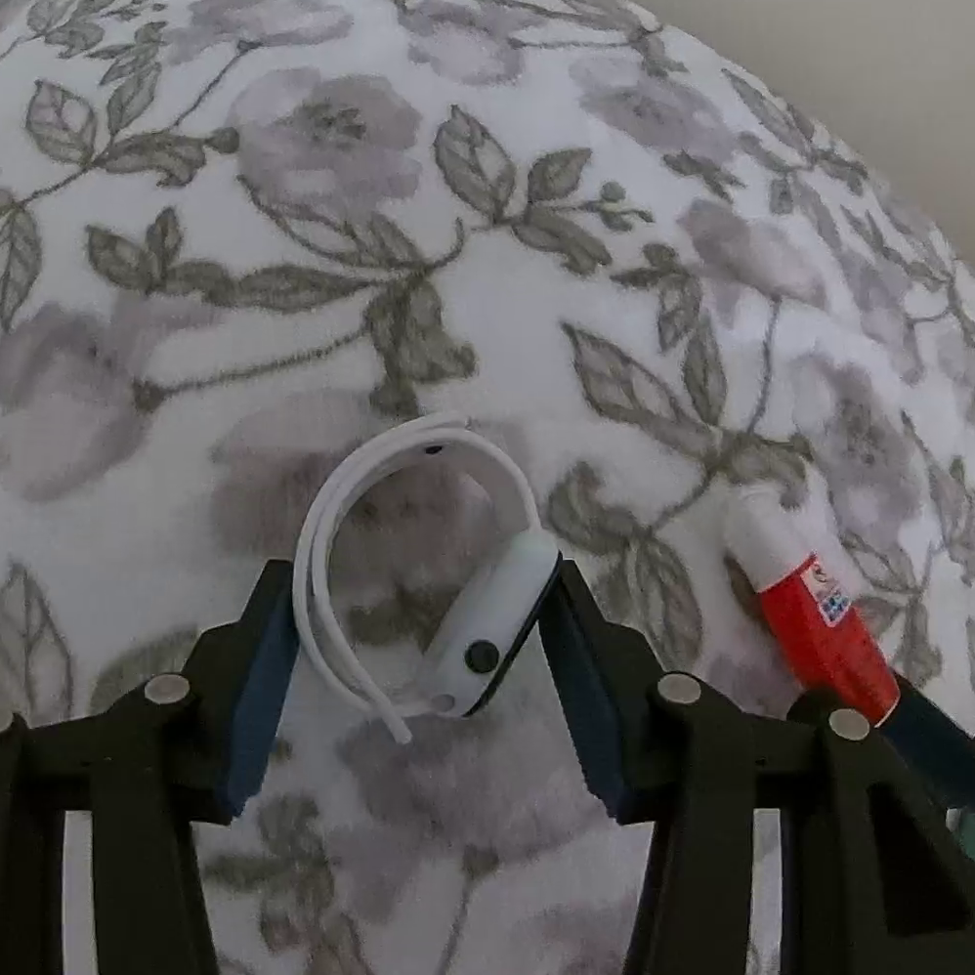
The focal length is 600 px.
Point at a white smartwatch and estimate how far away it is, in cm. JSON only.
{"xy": [486, 627], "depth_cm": 9.9}
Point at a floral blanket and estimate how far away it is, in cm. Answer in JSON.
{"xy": [29, 282], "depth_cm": 14.2}
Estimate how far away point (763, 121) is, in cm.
22.6
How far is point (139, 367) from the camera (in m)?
0.140
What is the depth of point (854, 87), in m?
0.230
